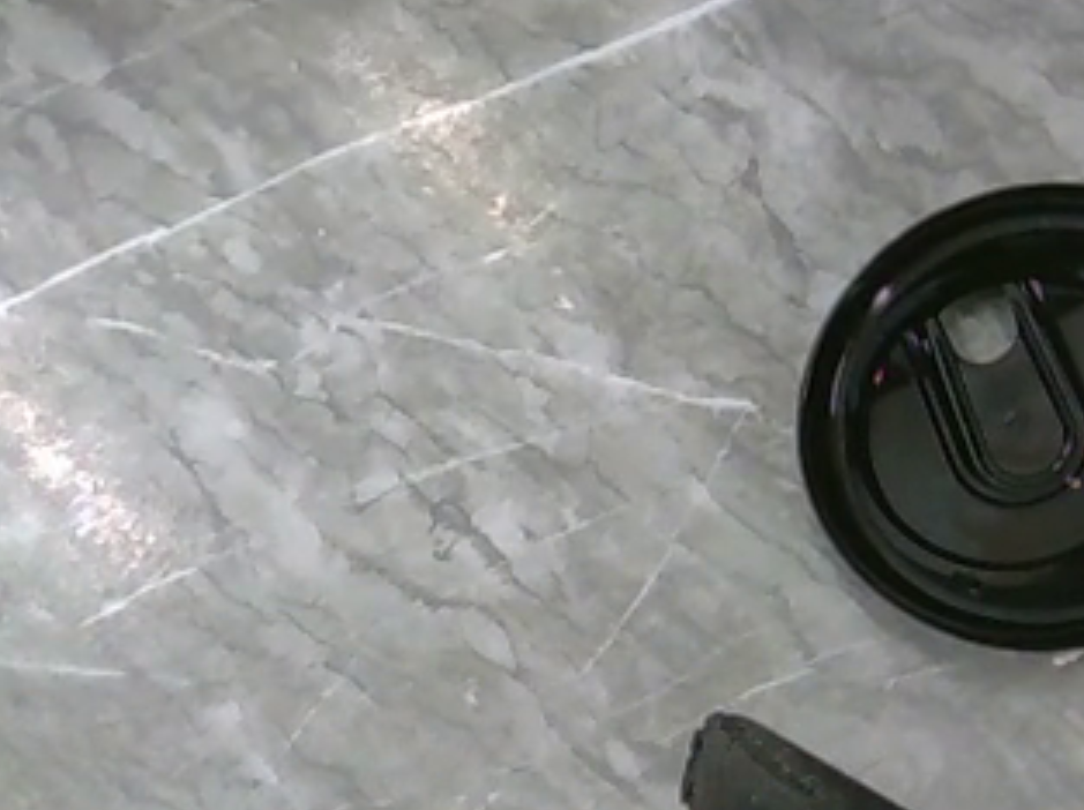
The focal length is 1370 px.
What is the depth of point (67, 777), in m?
0.327
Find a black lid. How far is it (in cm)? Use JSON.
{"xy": [1054, 396], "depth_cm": 27.4}
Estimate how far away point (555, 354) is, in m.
0.300
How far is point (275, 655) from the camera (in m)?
0.315
